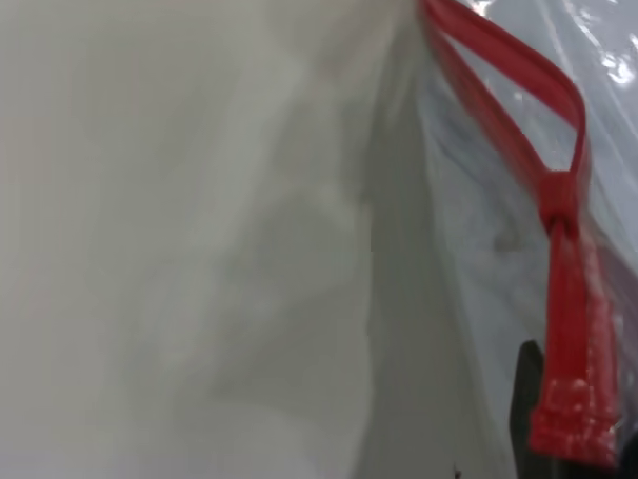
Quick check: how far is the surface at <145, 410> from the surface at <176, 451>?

1.7 centimetres

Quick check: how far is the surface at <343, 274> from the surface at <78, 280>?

9.2 centimetres

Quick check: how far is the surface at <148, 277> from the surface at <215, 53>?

10.0 centimetres

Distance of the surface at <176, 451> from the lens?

20.5 centimetres

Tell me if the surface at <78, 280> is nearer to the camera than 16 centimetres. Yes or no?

no

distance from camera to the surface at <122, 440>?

20.6 centimetres

